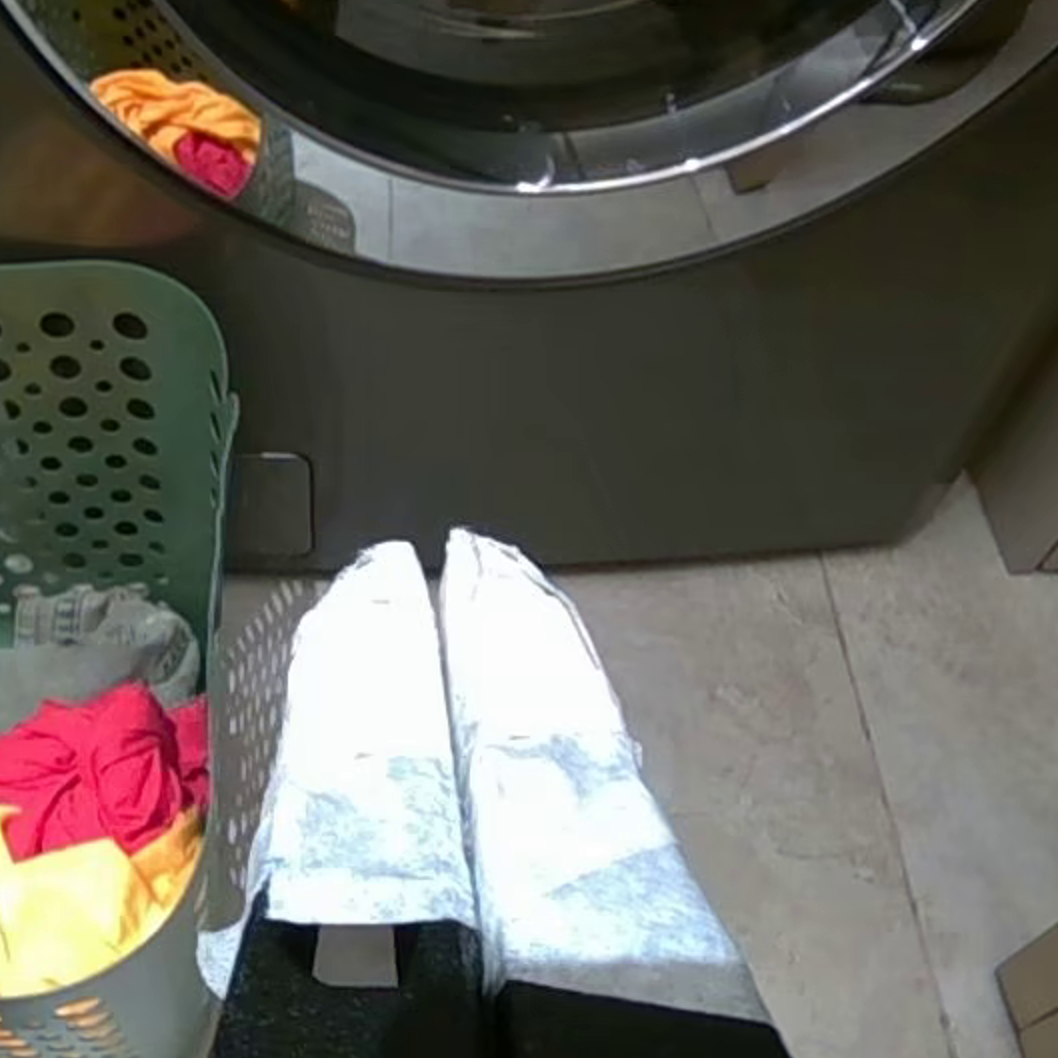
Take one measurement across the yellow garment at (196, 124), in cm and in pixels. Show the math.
Physical span ≈ 7.6 cm
Edge pixels: (97, 97), (259, 142)
Span in pixels = √((259 - 97)² + (142 - 97)²) = 168 px
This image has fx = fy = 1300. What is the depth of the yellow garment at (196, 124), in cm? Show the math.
Depth = focal length · physical span / span in pixels = 1300 · 7.6 / 168 = 58.8 cm
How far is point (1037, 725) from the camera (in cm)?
88.5
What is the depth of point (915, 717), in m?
0.89
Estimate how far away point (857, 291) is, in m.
0.71
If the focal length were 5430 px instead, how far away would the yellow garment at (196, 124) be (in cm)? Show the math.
Depth = focal length · physical span / span in pixels = 5430 · 7.6 / 168 = 245.6 cm
